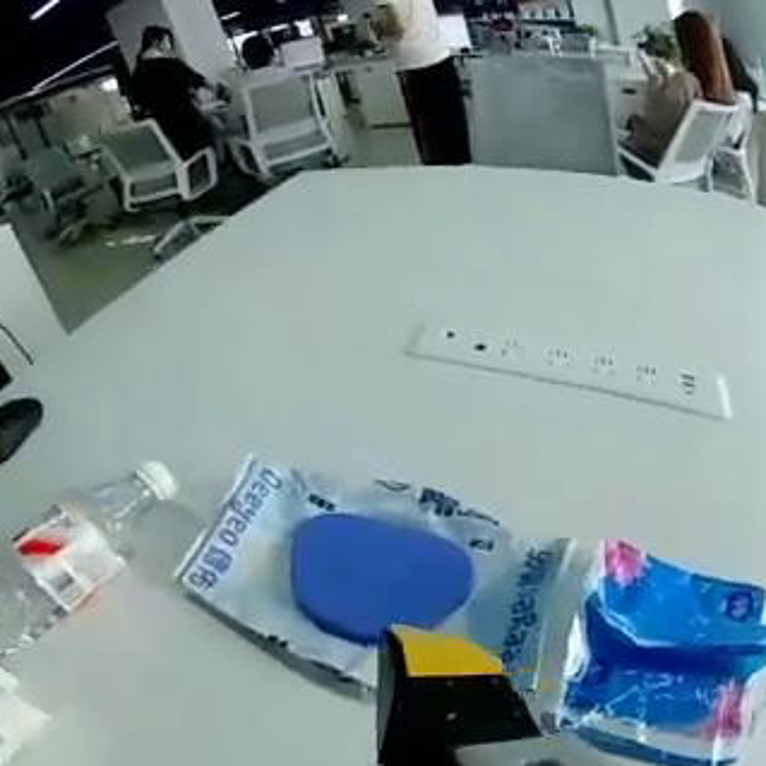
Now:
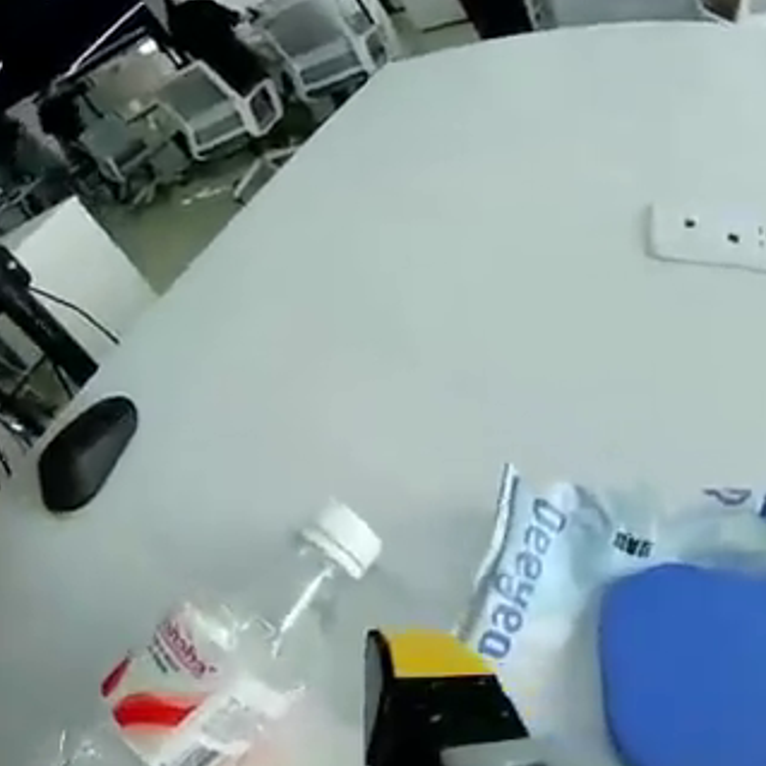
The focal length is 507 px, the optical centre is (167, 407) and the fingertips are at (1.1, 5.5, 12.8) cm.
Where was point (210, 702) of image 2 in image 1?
[74, 544]
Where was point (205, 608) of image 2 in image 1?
[73, 506]
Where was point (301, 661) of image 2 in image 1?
[125, 539]
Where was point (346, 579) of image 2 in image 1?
[155, 500]
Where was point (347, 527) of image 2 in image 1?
[159, 473]
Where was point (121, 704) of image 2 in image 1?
[23, 545]
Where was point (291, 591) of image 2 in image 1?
[123, 497]
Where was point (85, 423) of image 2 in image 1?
[1, 413]
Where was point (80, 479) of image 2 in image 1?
out of view
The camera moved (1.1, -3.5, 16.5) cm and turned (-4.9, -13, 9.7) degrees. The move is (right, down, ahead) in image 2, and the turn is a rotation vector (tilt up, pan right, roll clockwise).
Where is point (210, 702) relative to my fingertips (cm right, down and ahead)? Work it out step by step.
In image 1: (74, 544)
Lens distortion: too large to triangulate
Depth ~ 14.4 cm
Right of the camera ~ 1.4 cm
Down from the camera ~ 9.6 cm
From the fingertips = (right, down, depth) - fingertips = (1.4, 9.6, 14.4) - (1.1, 5.5, 12.8) = (0.3, 4.1, 1.6) cm
Between the fingers? no
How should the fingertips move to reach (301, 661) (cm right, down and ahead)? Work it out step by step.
In image 1: (125, 539)
Lens distortion: too large to triangulate
Depth ~ 16.0 cm
Right of the camera ~ 4.8 cm
Down from the camera ~ 9.1 cm
From the fingertips = (right, down, depth) - fingertips = (4.8, 9.1, 16.0) - (1.1, 5.5, 12.8) = (3.7, 3.6, 3.2) cm
Between the fingers? no
